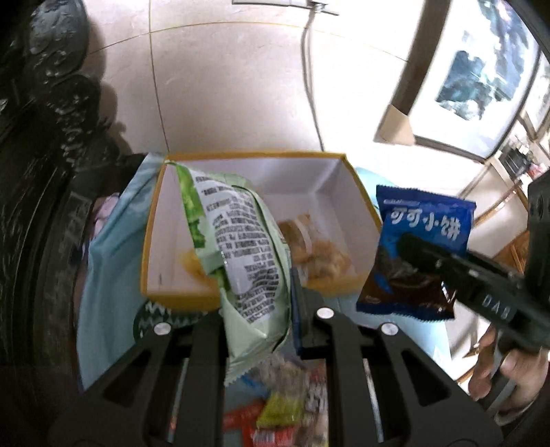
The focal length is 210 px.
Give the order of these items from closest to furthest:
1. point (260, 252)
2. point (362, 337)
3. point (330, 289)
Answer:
point (362, 337)
point (260, 252)
point (330, 289)

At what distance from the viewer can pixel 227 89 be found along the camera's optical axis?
317 mm

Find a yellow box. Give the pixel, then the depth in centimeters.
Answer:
(151, 220), 24.8 centimeters

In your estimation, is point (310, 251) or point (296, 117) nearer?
point (310, 251)

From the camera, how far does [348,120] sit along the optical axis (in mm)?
406

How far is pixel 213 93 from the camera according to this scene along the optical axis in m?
0.317

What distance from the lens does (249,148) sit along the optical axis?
1.418 ft

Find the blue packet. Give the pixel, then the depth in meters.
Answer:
(416, 219), 0.136 meters

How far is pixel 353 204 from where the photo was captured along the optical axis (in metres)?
0.360

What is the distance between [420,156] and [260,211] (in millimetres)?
652

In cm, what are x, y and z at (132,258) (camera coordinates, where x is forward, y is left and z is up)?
(32.0, 25.8, -7.0)

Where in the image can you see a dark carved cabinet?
(41, 172)

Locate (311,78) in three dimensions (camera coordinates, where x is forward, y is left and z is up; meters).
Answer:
(0.319, -0.067, 0.256)

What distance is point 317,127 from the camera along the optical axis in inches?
16.32

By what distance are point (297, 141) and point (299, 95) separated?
0.362 ft

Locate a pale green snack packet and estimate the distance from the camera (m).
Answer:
(237, 247), 0.080 m

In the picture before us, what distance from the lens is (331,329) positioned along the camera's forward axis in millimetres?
70

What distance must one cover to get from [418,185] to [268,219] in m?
0.768

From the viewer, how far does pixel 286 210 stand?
0.420 m

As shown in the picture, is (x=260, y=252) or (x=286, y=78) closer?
(x=260, y=252)

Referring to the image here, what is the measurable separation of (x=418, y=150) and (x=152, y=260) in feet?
2.270
